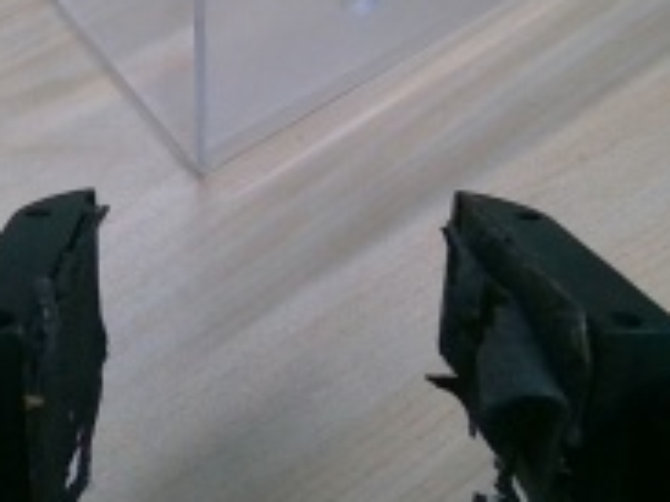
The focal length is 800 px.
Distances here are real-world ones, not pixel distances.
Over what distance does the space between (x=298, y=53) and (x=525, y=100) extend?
65 millimetres

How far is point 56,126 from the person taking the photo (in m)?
0.17

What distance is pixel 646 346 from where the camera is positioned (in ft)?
0.26

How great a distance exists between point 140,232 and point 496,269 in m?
0.09

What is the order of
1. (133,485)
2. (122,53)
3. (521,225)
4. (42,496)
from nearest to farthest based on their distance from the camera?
1. (42,496)
2. (521,225)
3. (133,485)
4. (122,53)

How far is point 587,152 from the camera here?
187mm

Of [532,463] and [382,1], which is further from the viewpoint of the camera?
[382,1]

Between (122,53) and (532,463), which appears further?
(122,53)

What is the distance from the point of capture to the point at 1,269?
80 millimetres

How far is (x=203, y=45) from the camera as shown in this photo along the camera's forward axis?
0.13 m

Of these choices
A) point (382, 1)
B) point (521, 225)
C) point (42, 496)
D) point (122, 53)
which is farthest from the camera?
point (122, 53)

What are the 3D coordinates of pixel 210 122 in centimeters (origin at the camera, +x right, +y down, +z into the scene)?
(-2.4, -2.4, 14.9)

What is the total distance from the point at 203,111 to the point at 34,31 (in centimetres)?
6.8

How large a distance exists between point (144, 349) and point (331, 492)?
0.141 feet

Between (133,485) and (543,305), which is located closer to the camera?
(543,305)

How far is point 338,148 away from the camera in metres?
0.18

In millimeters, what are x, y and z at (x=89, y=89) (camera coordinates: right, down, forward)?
(-57, -37, 177)

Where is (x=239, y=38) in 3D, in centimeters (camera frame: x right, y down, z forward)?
(-1.6, -3.6, 13.3)

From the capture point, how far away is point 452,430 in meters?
0.15

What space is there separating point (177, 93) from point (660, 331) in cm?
12.9

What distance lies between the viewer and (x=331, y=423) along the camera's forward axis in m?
0.15

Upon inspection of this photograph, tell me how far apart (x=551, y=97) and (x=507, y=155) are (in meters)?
0.02

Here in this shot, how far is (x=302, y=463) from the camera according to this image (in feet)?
0.47
